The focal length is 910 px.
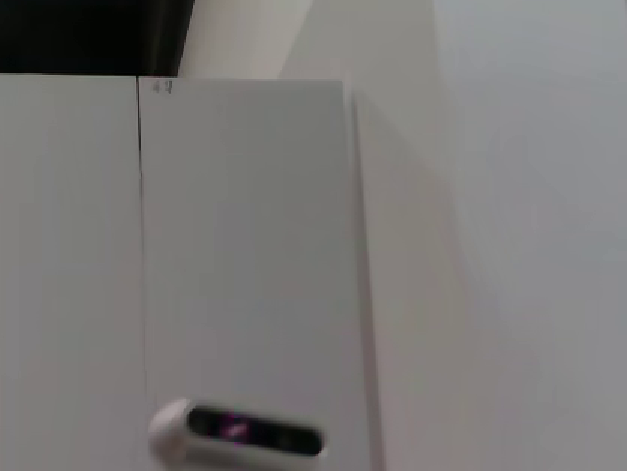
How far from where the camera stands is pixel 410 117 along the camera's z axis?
1355mm

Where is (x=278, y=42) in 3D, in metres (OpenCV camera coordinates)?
(-0.082, -0.451, 2.158)

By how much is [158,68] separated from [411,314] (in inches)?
112.74

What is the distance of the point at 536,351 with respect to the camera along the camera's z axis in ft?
3.180

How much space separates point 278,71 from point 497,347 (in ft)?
4.112

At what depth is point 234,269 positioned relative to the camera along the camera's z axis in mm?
1561

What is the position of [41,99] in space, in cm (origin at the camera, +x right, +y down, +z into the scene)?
(-46.4, -23.1, 158.8)

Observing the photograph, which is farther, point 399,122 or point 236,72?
point 236,72

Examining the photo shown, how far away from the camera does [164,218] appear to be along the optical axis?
1568 mm

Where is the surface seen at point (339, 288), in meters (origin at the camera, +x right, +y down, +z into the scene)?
(0.046, 0.093, 1.574)

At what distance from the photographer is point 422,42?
1299mm

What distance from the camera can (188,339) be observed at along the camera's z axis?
1.518 metres

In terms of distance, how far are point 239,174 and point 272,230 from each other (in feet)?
0.379

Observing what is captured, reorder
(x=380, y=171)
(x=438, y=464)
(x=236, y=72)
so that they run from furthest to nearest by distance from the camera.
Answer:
(x=236, y=72) > (x=380, y=171) > (x=438, y=464)

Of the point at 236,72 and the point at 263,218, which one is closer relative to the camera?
the point at 263,218

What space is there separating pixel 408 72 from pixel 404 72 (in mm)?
23

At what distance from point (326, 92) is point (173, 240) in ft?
1.286

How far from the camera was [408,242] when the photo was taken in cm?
136.7

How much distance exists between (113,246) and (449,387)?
0.643m

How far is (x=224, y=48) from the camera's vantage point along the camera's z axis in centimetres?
286.9

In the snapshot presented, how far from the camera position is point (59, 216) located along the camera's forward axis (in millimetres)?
1540

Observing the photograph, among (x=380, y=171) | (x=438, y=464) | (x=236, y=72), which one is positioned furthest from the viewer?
(x=236, y=72)

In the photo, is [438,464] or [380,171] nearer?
[438,464]
